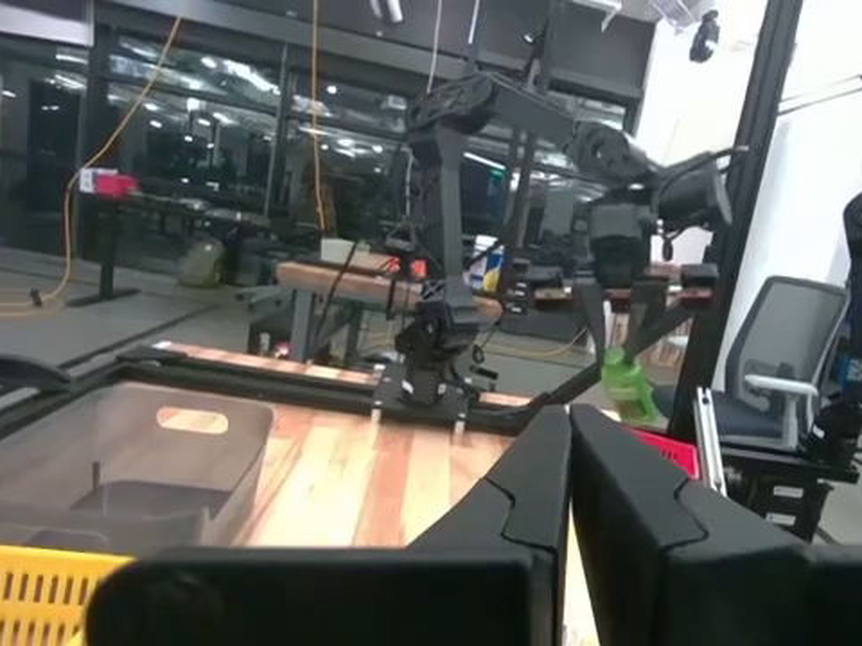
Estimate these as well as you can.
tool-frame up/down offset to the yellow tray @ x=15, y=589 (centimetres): down by 17.9
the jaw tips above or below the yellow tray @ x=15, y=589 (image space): above
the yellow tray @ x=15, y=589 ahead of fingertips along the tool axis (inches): 5.6
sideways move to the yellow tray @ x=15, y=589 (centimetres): left by 27.8
